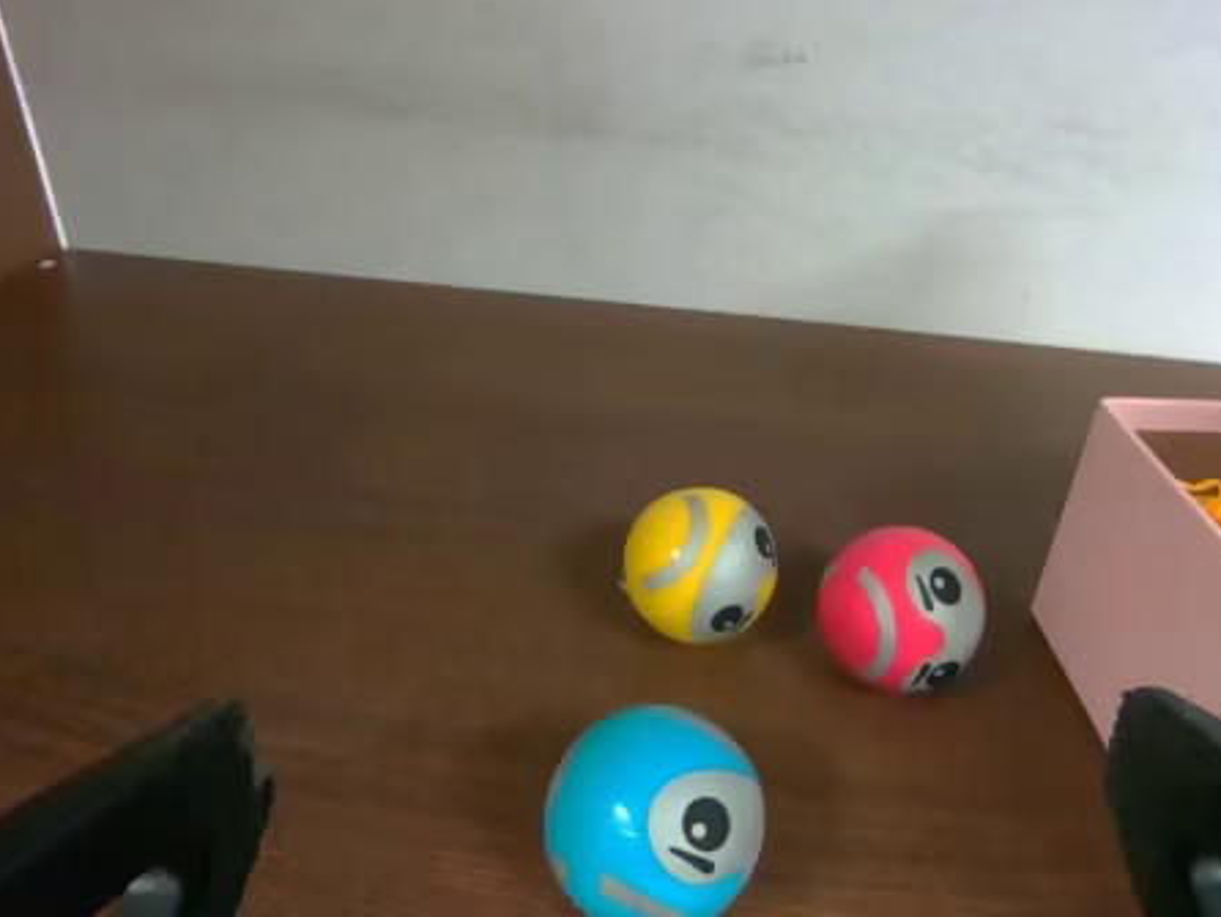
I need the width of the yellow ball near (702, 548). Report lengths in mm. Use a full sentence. Side to side, the width of the yellow ball near (702, 548) is about 56 millimeters.
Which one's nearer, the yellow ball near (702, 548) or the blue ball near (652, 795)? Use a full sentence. Between the yellow ball near (702, 548) and the blue ball near (652, 795), the one that comes first in depth is the blue ball.
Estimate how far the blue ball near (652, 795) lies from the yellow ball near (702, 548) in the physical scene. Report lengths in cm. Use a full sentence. The yellow ball near (702, 548) and the blue ball near (652, 795) are 11.1 centimeters apart.
